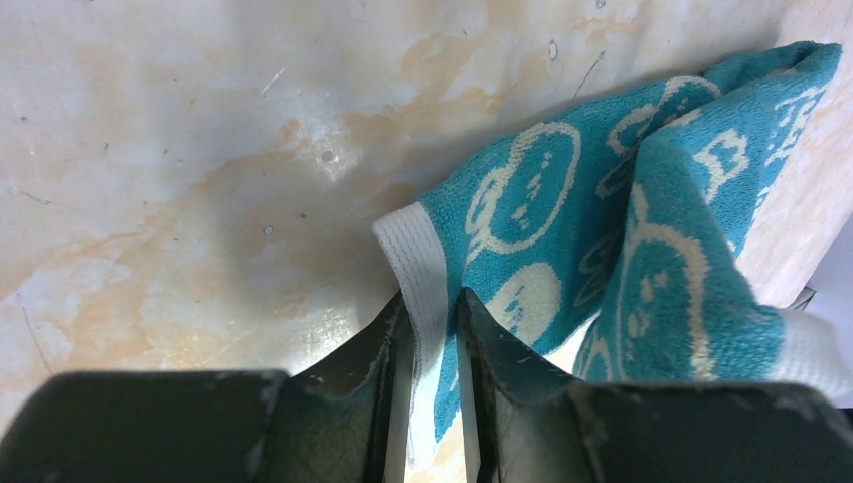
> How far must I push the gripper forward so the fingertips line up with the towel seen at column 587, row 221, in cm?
3.7 cm
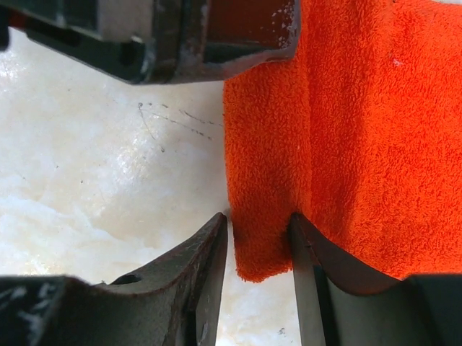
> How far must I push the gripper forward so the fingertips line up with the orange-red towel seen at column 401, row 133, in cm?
2.5 cm
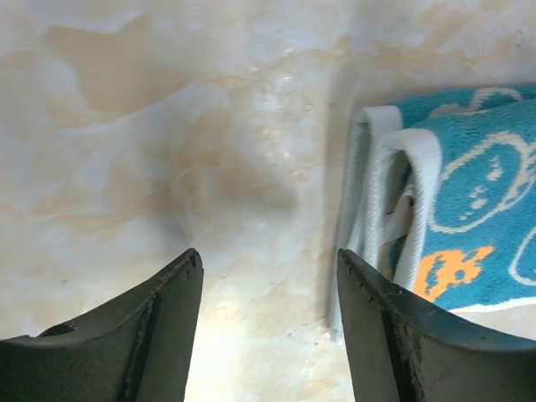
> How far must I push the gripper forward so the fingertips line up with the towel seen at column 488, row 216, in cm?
2.4 cm
